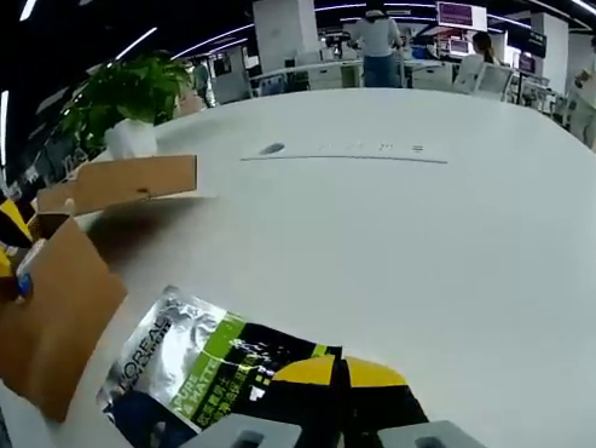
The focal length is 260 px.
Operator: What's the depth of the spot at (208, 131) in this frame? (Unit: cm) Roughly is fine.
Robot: around 62 centimetres
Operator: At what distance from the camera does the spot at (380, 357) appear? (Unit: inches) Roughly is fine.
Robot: around 5 inches
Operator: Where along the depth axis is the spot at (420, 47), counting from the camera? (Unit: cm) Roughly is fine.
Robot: around 368 centimetres
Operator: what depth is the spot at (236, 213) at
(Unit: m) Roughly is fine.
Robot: around 0.26 metres
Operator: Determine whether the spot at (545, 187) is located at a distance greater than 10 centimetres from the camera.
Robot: yes
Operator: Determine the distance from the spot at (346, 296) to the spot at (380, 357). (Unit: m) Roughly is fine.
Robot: around 0.05 metres
